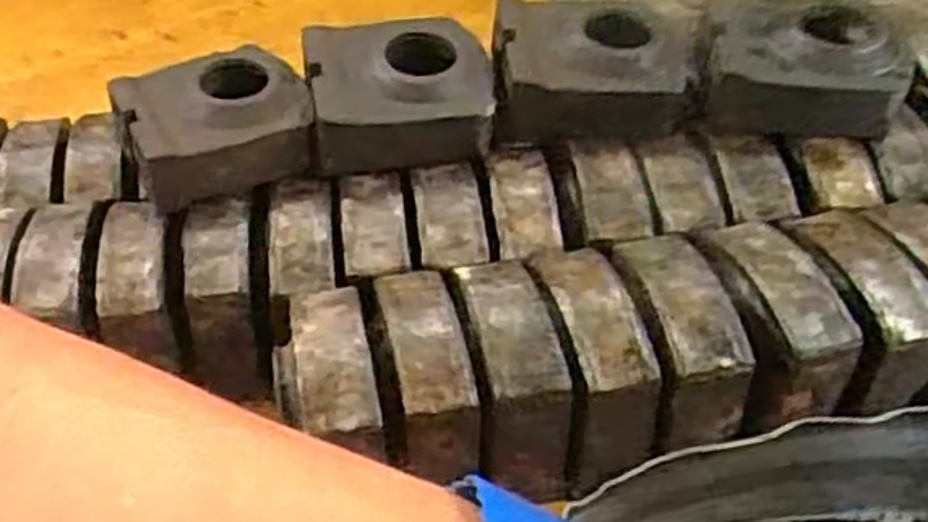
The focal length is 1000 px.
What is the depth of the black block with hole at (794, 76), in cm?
100.9
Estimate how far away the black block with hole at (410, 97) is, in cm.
104.2
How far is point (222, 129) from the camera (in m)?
0.990
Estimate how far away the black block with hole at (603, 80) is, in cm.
103.5
